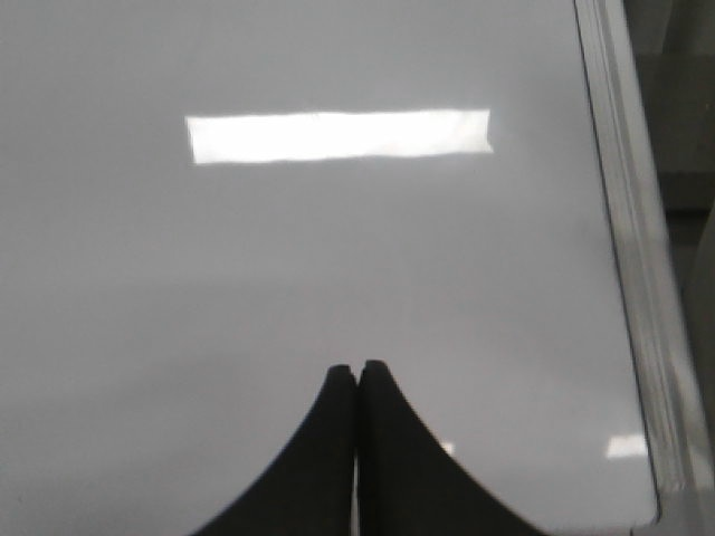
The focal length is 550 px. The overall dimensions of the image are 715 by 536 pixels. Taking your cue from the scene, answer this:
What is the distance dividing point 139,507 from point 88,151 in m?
0.12

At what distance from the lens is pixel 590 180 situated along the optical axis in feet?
0.74

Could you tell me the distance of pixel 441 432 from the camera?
0.19m

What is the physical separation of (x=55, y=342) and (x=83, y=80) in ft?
0.31

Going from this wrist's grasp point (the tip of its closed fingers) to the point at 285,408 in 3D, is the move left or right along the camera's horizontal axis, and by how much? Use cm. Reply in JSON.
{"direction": "left", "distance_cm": 2.6}

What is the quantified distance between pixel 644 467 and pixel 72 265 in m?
0.21

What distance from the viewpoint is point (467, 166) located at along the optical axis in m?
0.22

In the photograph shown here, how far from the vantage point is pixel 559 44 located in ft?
0.78

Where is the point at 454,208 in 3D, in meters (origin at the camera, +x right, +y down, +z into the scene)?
(0.039, -0.018, 0.215)

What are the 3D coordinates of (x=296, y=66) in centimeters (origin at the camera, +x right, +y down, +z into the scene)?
(-2.2, -7.4, 21.5)

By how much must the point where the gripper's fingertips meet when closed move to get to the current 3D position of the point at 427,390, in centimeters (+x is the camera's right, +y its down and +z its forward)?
(2.3, 1.6, 7.9)

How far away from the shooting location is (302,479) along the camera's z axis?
73 mm

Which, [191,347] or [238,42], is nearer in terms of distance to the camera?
[191,347]

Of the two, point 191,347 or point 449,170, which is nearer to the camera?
point 191,347

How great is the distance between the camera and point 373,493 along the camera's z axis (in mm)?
74

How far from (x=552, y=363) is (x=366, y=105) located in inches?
4.76

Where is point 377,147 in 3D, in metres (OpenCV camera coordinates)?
(0.009, -0.042, 0.217)

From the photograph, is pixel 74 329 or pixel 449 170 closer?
pixel 74 329

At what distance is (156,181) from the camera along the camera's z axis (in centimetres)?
20.1

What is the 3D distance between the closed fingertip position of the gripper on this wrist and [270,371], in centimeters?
8.1

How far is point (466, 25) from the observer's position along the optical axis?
0.750 feet

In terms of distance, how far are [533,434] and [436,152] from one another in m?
0.11

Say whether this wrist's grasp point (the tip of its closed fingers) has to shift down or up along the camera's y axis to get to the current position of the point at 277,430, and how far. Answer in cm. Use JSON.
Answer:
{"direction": "down", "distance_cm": 2.7}

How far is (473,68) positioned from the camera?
0.23 m

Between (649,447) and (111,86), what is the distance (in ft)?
0.77
